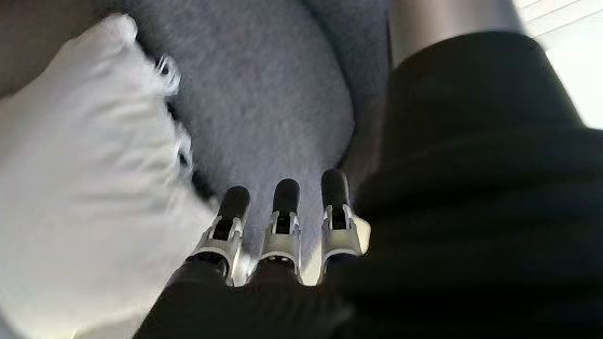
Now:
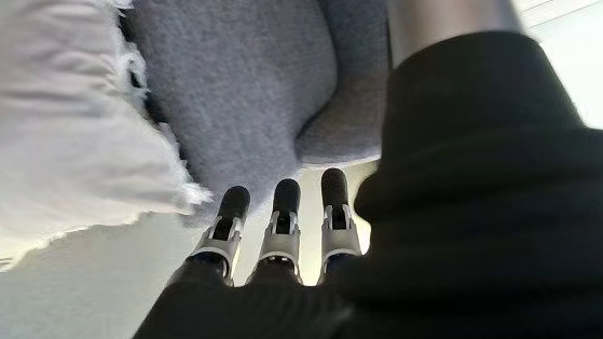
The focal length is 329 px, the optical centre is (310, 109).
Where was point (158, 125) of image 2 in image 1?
[208, 202]
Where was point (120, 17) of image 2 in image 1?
[168, 103]
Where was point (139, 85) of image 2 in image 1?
[188, 165]
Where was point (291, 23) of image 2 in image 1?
[312, 75]
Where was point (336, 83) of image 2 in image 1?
[354, 124]
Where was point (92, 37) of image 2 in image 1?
[149, 131]
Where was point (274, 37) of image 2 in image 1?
[300, 94]
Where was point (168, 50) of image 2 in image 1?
[214, 130]
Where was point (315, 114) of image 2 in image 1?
[342, 163]
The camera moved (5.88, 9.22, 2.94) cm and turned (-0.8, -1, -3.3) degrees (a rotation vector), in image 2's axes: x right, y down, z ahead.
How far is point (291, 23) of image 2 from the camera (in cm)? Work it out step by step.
Same point in image 1: (312, 75)
Lens distortion: small
With the camera's turn undone = (312, 75) rotated by (0.8, 1, 3.3) degrees = (320, 71)
Parallax in y = 71 - 23 = 48 px
Pixels from centre = 71 - 109 = -38 px
Depth = (focal length * move down - pixels from centre * move ahead) / parallax = (329 * 9.22 - (-38) * 2.94) / 48 = (3033.38 - (-111.72)) / 48 = 3145.1 / 48 = 65.5 cm
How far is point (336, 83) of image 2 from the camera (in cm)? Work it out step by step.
Same point in image 1: (354, 124)
Lens distortion: small
With the camera's turn undone = (354, 124) rotated by (0.8, 1, 3.3) degrees = (359, 122)
Parallax in y = 122 - 83 = 39 px
Pixels from centre = 122 - 109 = 13 px
Depth = (focal length * move down - pixels from centre * move ahead) / parallax = (329 * 9.22 - 13 * 2.94) / 39 = (3033.38 - 38.22) / 39 = 2995.16 / 39 = 76.8 cm
